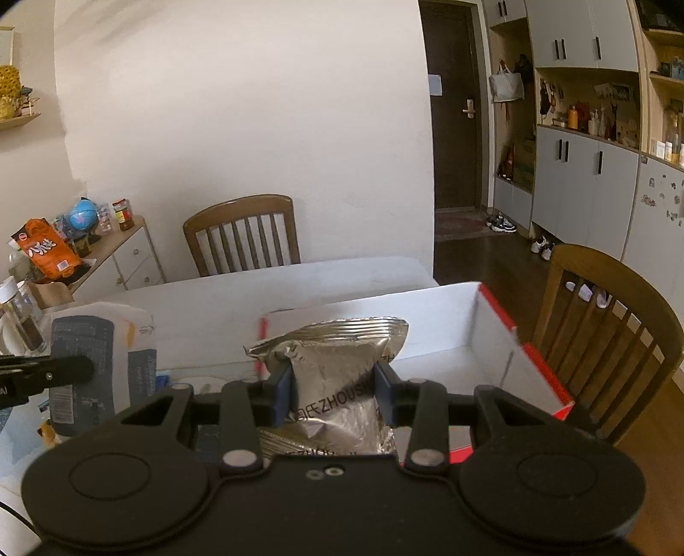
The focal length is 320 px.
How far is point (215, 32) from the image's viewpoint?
33.72 inches

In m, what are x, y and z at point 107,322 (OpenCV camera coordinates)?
(-0.168, 0.021, 0.191)

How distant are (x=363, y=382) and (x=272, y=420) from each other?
0.174 feet

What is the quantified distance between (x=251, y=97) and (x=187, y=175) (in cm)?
41.4

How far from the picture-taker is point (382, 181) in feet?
4.12

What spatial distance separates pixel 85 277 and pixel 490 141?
3.13m

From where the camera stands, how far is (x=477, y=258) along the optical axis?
2192 millimetres

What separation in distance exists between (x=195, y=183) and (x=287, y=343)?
1.27 m

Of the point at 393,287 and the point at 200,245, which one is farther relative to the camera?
the point at 200,245

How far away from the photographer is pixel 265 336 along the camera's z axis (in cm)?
35.4

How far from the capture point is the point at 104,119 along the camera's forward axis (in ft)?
3.15

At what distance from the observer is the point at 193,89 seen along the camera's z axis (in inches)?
38.33

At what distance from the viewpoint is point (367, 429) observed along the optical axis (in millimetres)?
133

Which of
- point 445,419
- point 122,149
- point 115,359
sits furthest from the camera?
point 122,149

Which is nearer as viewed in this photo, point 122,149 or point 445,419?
point 445,419

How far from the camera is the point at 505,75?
2.01 metres

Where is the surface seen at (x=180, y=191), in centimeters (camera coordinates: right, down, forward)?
(-65.6, -43.3, 119.1)

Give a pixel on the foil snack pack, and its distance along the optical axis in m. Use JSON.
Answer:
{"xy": [338, 377], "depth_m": 0.136}

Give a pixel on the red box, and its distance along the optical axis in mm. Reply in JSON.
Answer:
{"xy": [492, 325], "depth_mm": 351}
